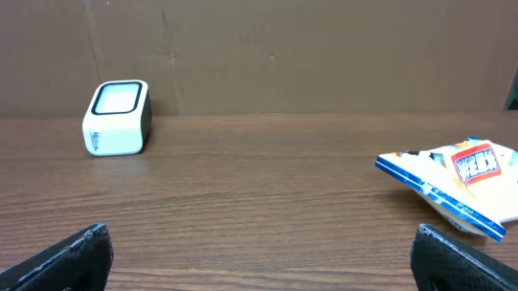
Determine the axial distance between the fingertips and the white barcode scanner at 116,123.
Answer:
36.8 cm.
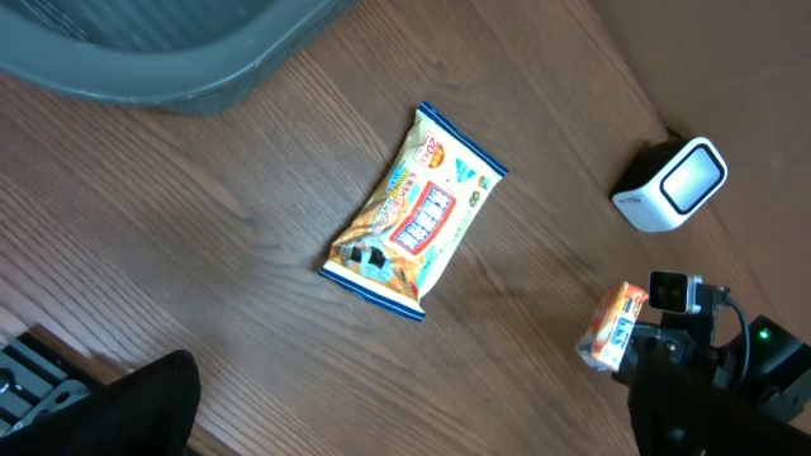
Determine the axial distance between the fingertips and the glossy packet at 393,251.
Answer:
32.8 cm.
